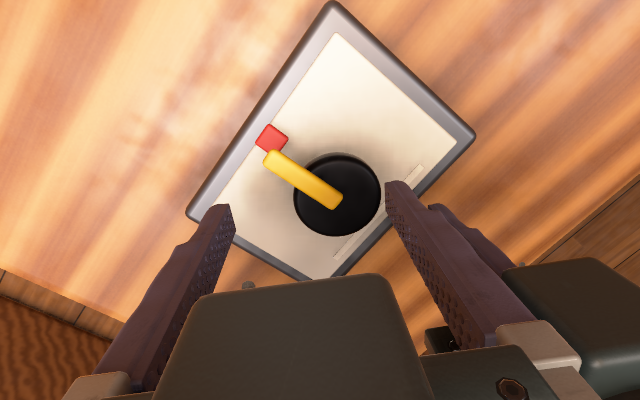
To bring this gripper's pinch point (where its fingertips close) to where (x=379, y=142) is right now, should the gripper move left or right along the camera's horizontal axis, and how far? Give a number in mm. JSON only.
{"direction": "right", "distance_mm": 44}

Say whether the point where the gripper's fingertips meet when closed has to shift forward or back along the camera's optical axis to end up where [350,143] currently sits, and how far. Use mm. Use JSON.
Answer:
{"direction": "forward", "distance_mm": 34}

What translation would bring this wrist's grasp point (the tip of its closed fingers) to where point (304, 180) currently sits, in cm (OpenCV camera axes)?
(-0.3, -1.4, 0.7)

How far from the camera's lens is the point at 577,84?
0.221m

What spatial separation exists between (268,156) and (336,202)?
0.046 meters

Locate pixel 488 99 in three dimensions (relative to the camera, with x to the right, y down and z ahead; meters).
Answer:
(0.118, -0.070, 0.222)

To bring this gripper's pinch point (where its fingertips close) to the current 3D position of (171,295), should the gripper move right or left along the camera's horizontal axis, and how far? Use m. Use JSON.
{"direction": "left", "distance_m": 0.041}

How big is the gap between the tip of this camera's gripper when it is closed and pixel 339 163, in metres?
0.032

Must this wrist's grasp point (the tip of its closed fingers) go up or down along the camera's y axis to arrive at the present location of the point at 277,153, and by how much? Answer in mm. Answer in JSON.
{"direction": "up", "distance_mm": 28}

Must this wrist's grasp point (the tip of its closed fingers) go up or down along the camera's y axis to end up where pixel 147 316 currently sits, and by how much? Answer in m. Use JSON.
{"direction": "down", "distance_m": 0.031}

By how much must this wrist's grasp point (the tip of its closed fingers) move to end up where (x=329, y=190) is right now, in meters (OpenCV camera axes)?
(0.011, -0.009, 0.011)

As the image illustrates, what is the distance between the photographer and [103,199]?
23.5cm

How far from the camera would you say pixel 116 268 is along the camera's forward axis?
0.261m

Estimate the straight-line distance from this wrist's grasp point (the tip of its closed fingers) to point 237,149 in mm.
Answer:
69

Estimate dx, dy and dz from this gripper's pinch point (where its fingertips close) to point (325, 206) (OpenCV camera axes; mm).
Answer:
(9, 0, 16)

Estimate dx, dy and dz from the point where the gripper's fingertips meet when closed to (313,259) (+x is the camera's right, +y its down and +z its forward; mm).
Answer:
(1, 41, 69)

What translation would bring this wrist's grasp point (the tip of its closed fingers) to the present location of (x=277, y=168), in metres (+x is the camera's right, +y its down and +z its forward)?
(-0.017, -0.021, 0.003)

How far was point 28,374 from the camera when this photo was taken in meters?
0.989
